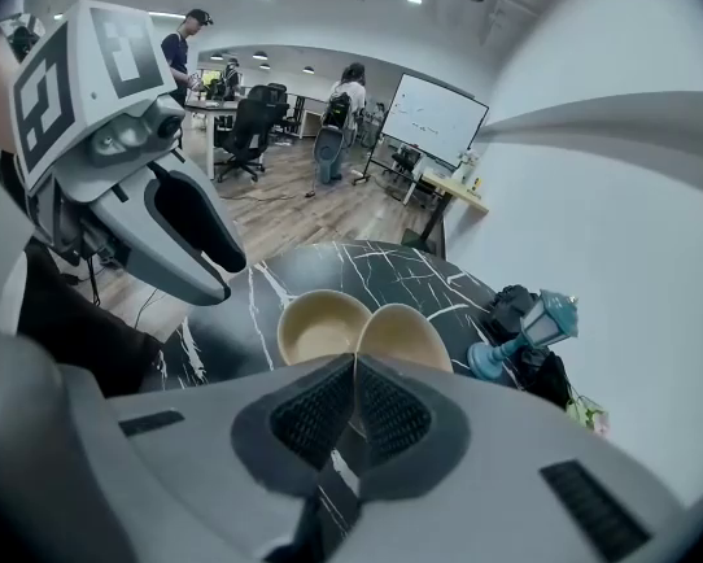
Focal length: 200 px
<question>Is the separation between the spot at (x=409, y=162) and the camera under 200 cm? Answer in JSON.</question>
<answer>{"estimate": false}</answer>
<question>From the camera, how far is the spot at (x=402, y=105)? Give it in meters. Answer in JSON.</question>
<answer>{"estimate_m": 1.858}</answer>
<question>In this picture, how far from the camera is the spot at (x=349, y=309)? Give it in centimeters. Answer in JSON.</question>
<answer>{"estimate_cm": 25.5}</answer>
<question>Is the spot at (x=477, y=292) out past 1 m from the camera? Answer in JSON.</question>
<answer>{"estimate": false}</answer>
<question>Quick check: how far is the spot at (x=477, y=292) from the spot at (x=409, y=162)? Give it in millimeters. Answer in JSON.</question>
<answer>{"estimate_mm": 3307}</answer>
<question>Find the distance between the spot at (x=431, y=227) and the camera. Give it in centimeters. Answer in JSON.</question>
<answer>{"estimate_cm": 182.0}</answer>
